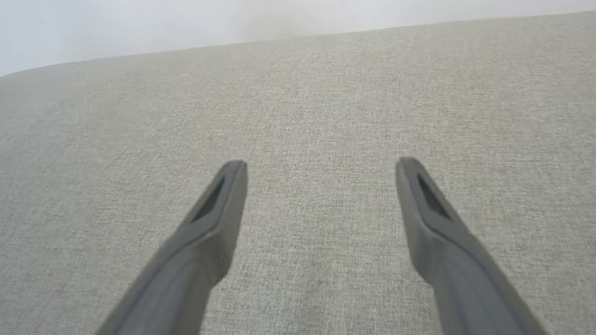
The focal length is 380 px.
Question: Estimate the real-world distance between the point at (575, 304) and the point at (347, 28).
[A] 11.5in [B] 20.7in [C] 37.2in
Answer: [B] 20.7in

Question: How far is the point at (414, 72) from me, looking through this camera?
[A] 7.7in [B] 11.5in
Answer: [B] 11.5in

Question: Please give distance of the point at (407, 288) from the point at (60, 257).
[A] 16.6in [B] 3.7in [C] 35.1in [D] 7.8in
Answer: [D] 7.8in

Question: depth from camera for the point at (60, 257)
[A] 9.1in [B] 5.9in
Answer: [A] 9.1in

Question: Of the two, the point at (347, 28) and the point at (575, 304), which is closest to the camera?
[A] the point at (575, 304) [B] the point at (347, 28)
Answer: [A] the point at (575, 304)

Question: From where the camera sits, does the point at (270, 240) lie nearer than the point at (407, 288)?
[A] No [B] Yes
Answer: [A] No

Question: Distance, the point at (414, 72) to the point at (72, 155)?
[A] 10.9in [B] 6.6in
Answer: [A] 10.9in

